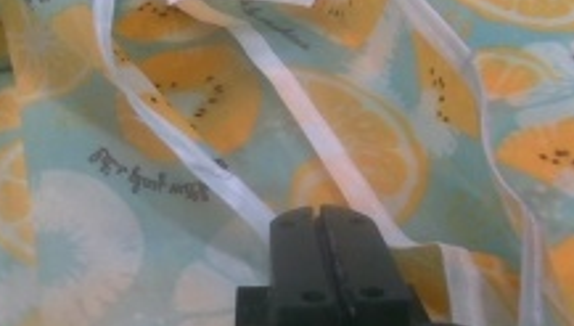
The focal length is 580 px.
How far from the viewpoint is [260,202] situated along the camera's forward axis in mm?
122

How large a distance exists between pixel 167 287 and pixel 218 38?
7.9cm

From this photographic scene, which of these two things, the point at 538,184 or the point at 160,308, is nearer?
the point at 160,308

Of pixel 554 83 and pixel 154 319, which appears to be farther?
pixel 554 83

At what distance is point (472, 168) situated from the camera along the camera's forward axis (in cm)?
12.4

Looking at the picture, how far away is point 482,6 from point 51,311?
0.14 m

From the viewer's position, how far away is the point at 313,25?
0.17 m

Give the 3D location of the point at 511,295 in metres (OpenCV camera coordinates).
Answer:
(0.039, 0.023, 0.099)

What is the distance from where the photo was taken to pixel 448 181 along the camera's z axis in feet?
0.41

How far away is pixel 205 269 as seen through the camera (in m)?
0.11

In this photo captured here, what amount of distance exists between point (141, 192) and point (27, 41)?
70 mm

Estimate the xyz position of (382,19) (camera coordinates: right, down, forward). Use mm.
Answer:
(26, -39, 163)

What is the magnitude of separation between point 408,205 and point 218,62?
2.78 inches

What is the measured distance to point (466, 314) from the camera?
0.313 ft

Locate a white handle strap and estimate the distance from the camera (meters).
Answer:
[236,189], 0.125 meters

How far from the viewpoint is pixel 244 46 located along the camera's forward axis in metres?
0.16

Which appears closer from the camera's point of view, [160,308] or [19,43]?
[160,308]

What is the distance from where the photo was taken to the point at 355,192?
0.12 metres
